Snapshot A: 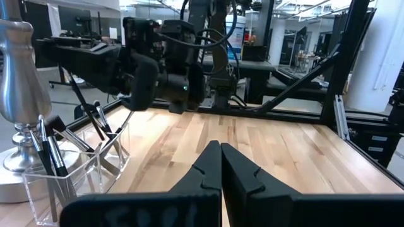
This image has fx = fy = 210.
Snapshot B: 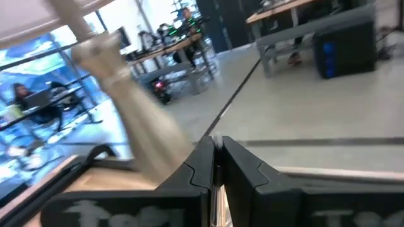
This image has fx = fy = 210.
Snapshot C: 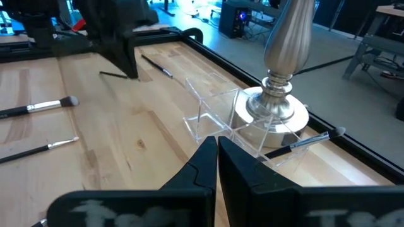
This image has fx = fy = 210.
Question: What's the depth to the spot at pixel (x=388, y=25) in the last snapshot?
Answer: 2102 millimetres

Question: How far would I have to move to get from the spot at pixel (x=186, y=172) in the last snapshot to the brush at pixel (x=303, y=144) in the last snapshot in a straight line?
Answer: 195 millimetres

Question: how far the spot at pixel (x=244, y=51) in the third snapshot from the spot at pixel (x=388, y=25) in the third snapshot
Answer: 1543 millimetres

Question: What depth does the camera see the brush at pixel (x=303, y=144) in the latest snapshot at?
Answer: 222 millimetres

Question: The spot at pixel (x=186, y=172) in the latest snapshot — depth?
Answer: 66 millimetres

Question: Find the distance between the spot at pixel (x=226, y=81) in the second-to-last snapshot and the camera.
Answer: 3326 millimetres

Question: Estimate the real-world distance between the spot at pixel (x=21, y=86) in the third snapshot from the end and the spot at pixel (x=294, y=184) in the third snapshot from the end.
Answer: 462 millimetres

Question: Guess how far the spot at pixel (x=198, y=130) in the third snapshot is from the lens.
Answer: 339 millimetres

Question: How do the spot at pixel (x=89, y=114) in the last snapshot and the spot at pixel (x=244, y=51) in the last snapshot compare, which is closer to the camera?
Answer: the spot at pixel (x=89, y=114) in the last snapshot

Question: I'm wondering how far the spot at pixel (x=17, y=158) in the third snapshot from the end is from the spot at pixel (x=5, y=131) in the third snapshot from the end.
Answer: 2786 millimetres

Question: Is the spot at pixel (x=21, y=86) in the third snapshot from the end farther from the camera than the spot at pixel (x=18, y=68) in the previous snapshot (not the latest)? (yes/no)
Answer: no

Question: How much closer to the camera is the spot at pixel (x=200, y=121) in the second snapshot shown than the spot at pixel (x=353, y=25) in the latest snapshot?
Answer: 1340 millimetres

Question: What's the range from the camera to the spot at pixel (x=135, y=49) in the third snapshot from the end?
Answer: 267 millimetres

